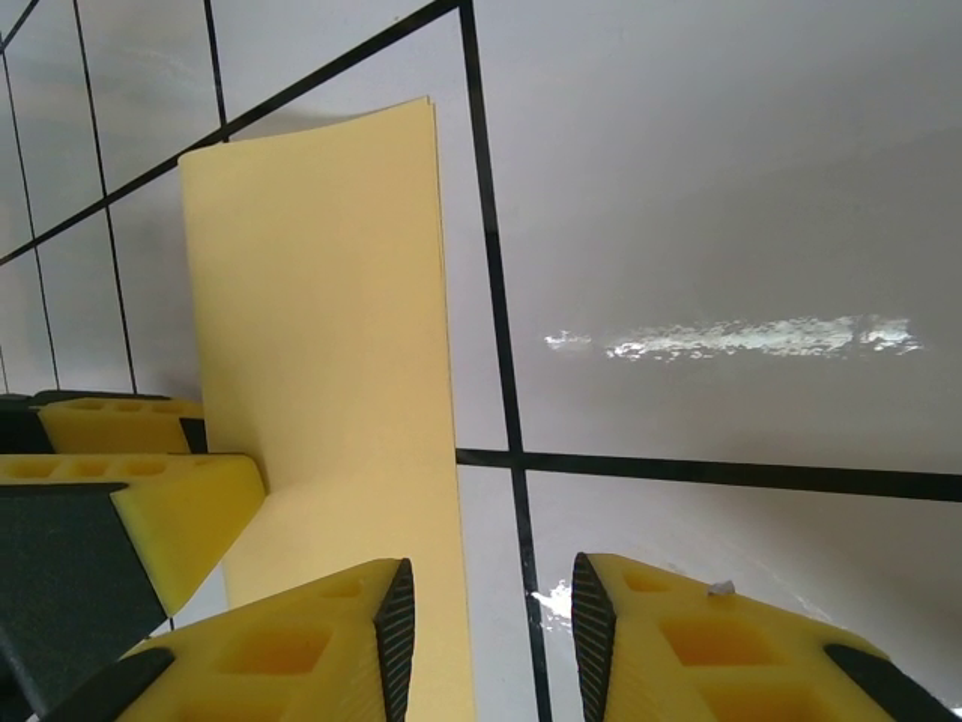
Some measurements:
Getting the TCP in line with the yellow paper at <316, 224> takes 4.7 centimeters to the left and 3.5 centimeters up.
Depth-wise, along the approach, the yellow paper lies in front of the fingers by 9.4 centimeters.
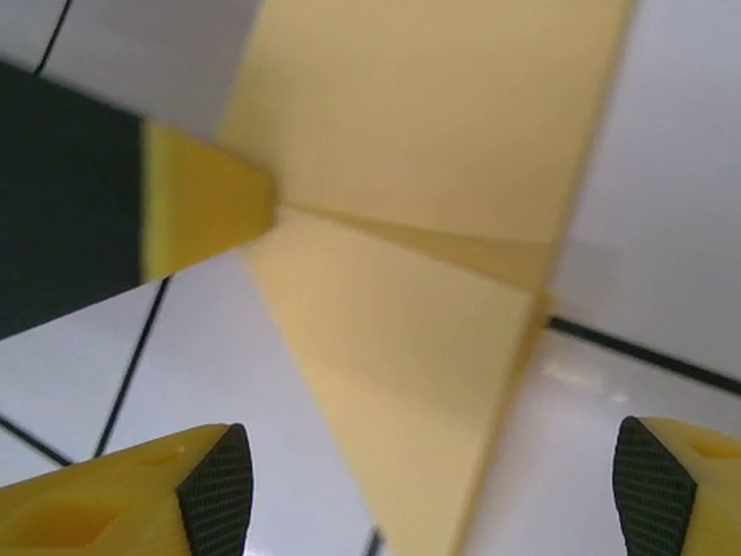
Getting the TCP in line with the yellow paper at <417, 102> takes 0.3 centimeters to the left and 2.1 centimeters up.
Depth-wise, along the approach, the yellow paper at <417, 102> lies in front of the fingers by 11.3 centimeters.
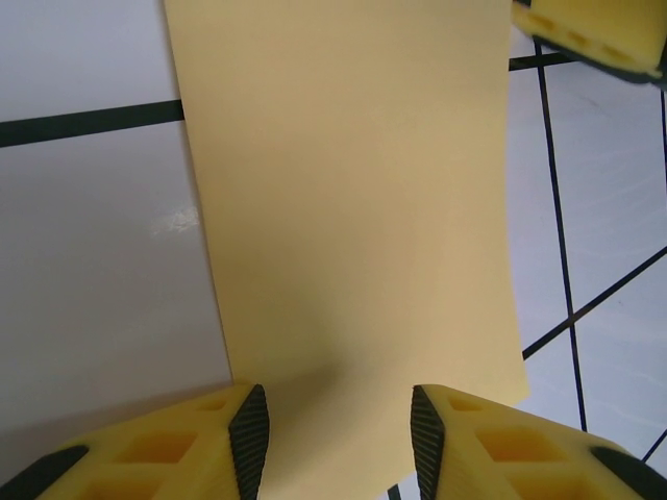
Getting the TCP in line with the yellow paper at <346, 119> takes 0.2 centimeters to the right and 5.6 centimeters up.
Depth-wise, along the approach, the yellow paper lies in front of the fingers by 3.8 centimeters.
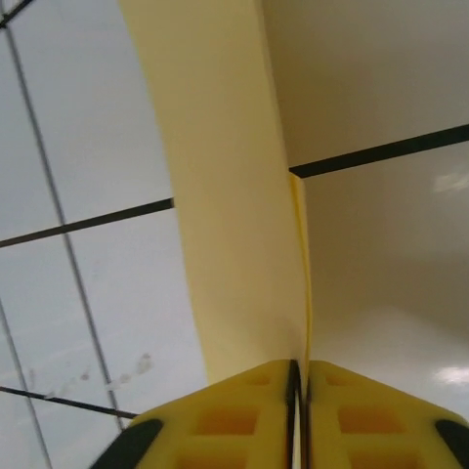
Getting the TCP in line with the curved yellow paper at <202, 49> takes 3.1 centimeters to the left and 7.1 centimeters up.
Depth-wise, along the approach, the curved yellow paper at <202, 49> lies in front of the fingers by 6.9 centimeters.
